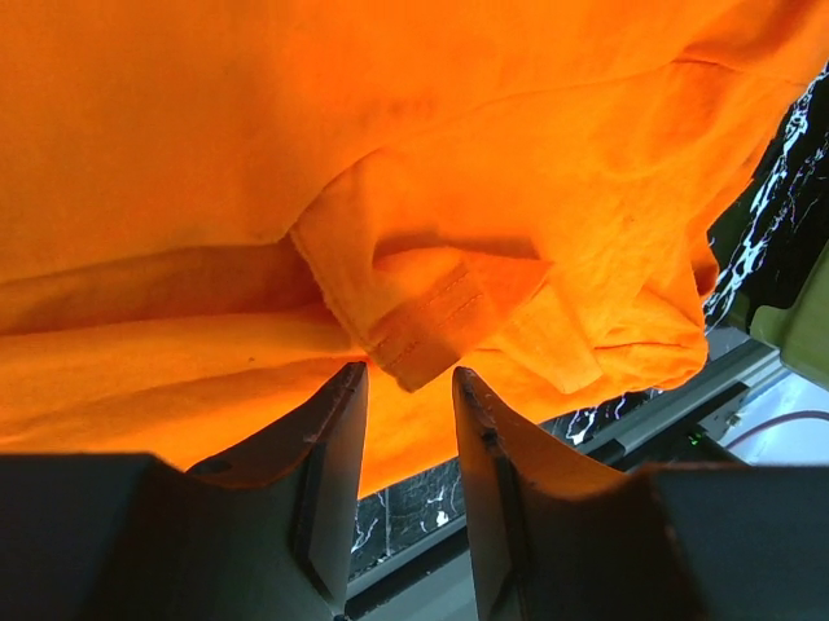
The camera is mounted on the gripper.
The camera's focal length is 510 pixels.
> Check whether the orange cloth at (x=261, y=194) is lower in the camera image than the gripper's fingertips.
No.
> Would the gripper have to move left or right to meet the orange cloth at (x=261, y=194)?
Confirmed: left.
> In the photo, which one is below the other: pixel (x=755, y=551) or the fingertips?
In the photo, pixel (x=755, y=551) is below the fingertips.
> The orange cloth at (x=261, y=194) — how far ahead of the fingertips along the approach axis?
1.1cm from the fingertips.
